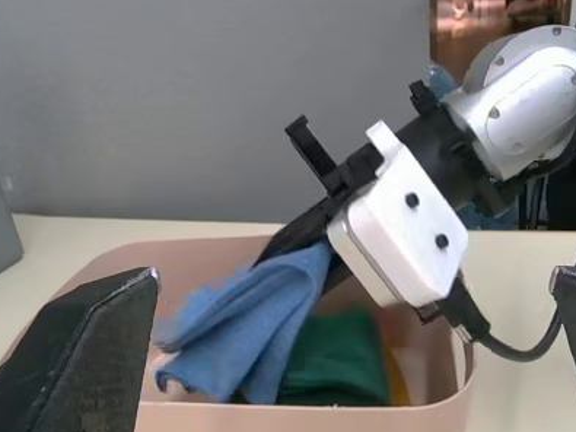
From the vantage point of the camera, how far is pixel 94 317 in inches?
2.97

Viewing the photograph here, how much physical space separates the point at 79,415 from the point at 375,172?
18.0 cm

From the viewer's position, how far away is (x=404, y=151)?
23.0cm

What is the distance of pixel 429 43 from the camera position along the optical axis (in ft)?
2.022

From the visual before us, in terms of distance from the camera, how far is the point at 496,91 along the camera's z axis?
25.7 cm

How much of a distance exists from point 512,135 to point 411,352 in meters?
0.185

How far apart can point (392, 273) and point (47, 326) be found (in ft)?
0.512

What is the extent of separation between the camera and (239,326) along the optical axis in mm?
288

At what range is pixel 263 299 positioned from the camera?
279 mm

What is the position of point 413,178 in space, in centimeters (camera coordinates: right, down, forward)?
(4.8, -1.5, 22.5)

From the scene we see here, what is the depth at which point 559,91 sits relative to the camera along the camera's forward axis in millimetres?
254

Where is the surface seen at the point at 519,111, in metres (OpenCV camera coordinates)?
(0.102, -0.046, 0.255)

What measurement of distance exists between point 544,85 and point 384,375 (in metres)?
0.182

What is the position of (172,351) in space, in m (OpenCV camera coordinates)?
(-0.061, 0.071, 0.307)

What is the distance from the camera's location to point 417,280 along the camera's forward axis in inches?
8.31

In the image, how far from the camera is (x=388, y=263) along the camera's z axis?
21.3cm

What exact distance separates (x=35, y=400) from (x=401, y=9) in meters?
0.614
